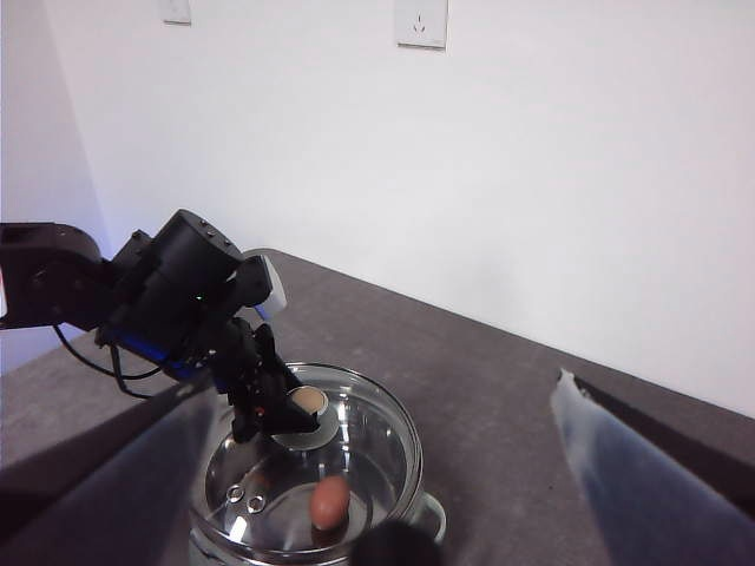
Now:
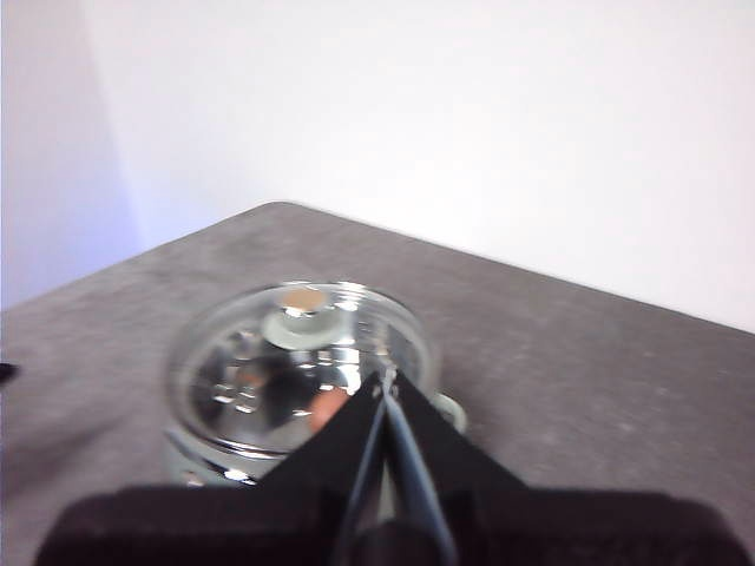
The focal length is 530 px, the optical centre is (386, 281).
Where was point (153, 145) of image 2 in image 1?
[132, 184]
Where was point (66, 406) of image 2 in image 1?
hidden
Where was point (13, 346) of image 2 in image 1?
[15, 418]
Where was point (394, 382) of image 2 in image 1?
on the gripper
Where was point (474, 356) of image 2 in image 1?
[450, 423]
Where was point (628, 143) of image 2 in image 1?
[586, 228]
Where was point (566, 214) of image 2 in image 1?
[531, 282]
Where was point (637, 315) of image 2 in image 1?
[593, 378]
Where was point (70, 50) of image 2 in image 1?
[47, 92]
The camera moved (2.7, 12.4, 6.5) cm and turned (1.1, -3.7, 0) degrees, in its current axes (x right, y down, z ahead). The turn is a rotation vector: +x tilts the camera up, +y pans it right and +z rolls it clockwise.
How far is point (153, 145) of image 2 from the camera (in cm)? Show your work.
Match in image 1: (132, 184)
Lens distortion: small
Corrected for the turn = (132, 184) rotated by (-1.1, 3.7, 0) degrees = (174, 197)
Shift in y = 197 - 145 = 52 px
Pixels from centre = 197 - 281 = -84 px
Depth = (focal length · move down - pixels from centre · move ahead) / shift = (530 · 12.4 - (-84) · 6.5) / 52 = (6572 - (-546)) / 52 = 7118 / 52 = 136.9 cm
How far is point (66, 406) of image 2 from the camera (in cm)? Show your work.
Match in image 1: hidden, so can't triangulate
Estimated depth ≈ 62.4 cm
